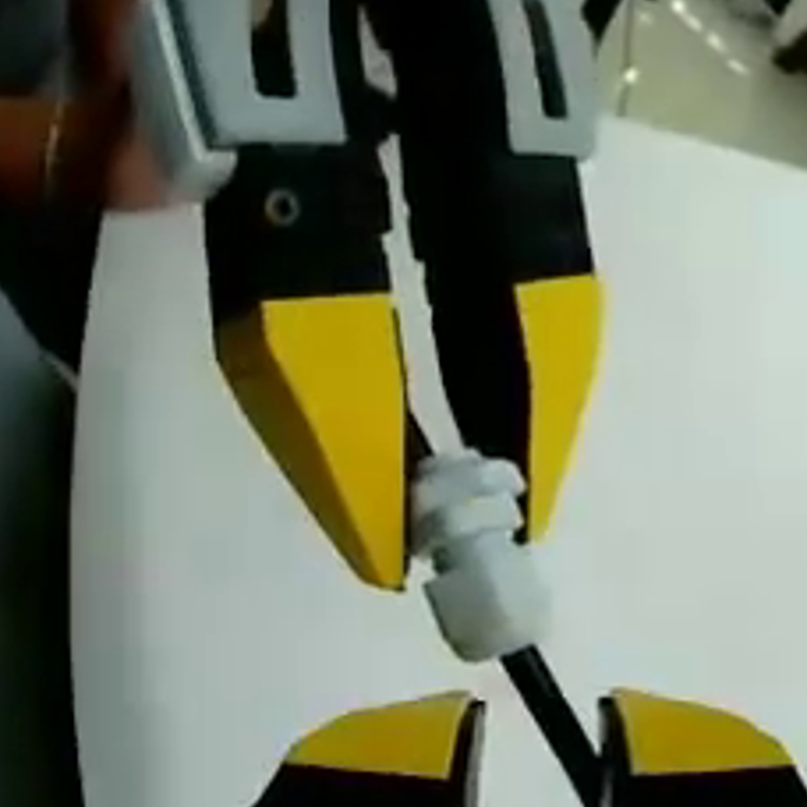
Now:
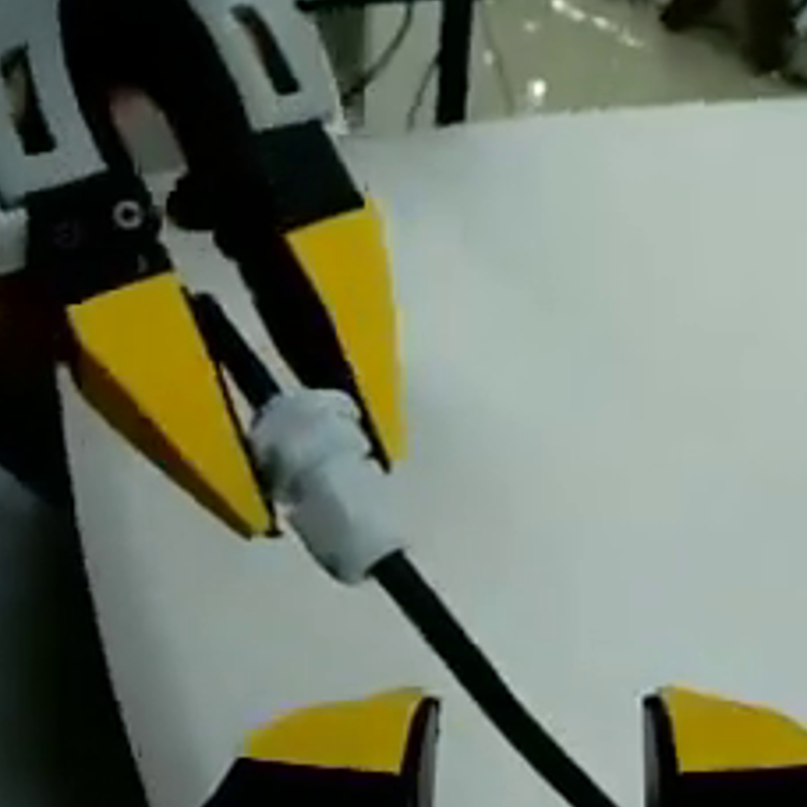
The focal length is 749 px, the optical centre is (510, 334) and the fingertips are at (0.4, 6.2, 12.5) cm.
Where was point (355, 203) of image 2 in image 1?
[587, 265]
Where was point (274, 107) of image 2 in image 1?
[537, 129]
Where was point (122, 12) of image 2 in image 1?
out of view
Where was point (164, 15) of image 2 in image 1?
out of view
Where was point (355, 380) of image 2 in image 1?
[528, 453]
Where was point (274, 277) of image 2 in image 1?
[477, 319]
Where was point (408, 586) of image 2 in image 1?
[531, 674]
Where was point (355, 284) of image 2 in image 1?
[564, 356]
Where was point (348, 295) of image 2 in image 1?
[554, 366]
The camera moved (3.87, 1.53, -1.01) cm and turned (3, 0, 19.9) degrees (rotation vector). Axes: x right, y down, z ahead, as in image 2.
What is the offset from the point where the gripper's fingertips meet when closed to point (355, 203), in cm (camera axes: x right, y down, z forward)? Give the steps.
Match in image 1: (587, 265)
Lens distortion: small
Without the rotation = (587, 265) rotated by (-3, 0, -19.9) degrees = (565, 282)
Shift in x = 565 - 355 = 210 px
Pixels from centre = 565 - 510 = 55 px
Depth = (focal length * move right - pixels from centre * move ahead) / shift = (749 * 3.87 - 55 * (-1.01)) / 210 = (2898.63 - (-55.55)) / 210 = 2954.18 / 210 = 14.1 cm
Right of the camera = (x - centre x) * depth / focal length = (355 - 510) * 14.1 / 749 = -2.9 cm
Down from the camera = (y - centre y) * depth / focal length = (203 - 334) * 14.1 / 749 = -2.5 cm
From the fingertips = (right, down, depth) - fingertips = (-2.9, -2.5, 14.1) - (0.4, 6.2, 12.5) = (-3.3, -8.7, 1.6) cm
If I closed now, would that point be between the fingertips? no
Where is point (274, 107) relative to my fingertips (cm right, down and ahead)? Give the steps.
Match in image 1: (537, 129)
Lens distortion: too large to triangulate
Depth by eye ≈ 14.6 cm
Right of the camera ≈ -4.9 cm
Down from the camera ≈ -4.7 cm
From the fingertips = (right, down, depth) - fingertips = (-4.9, -4.7, 14.6) - (0.4, 6.2, 12.5) = (-5.3, -10.9, 2.1) cm
If I closed now, would that point be between the fingertips? no
